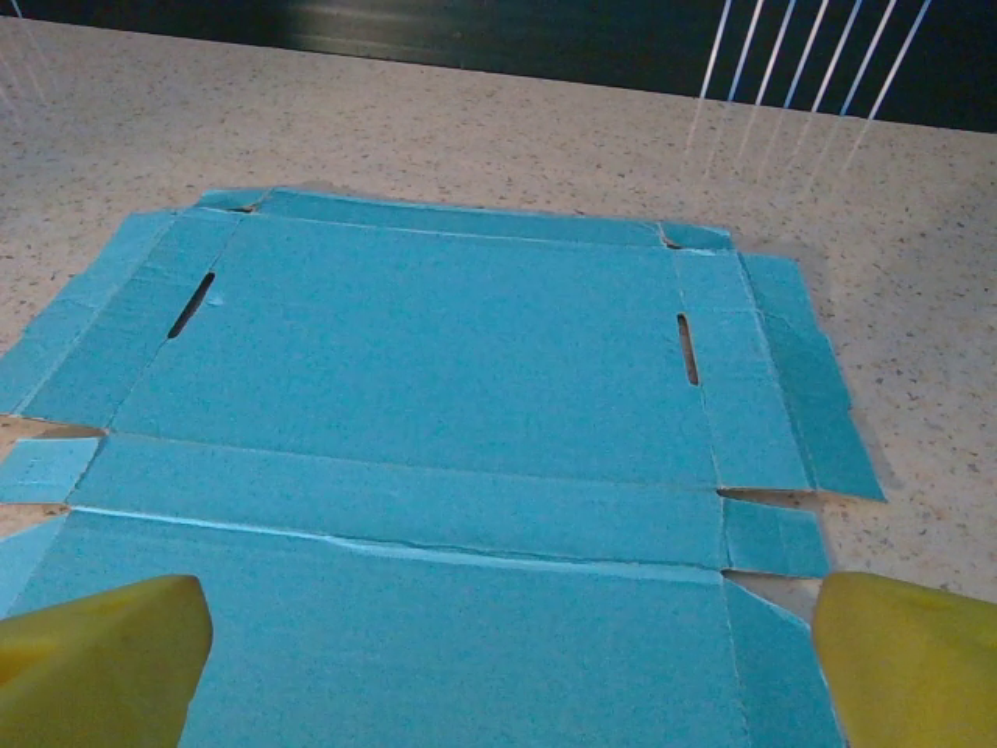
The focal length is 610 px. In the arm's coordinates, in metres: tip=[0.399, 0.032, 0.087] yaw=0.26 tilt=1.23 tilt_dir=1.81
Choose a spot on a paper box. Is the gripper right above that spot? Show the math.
Paper box: pixel (454, 359)
Spot straight below the gripper: (489, 740)
Error right in the picture ≈ -0.015 m
Error up in the picture ≈ 0.129 m
Picture right, in the arm's axes = (cos(yaw), sin(yaw)) = (cos(0.26), sin(0.26)) = (0.966, 0.257)
Picture up, in the arm's axes = (-sin(yaw), cos(yaw)) = (-0.257, 0.966)
Move = error right × picture right + error up × picture up = -0.015 × (0.966, 0.257) + 0.129 × (-0.257, 0.966) = (-0.048, 0.121) m
Goal = tip + move = (0.399, 0.032) + (-0.048, 0.121) = (0.351, 0.153) m
Distance to move = √((-0.048)² + 0.121²) = 0.130 m
Lined up (within 0.02 m)? 0.130 ≥ 0.02, so no
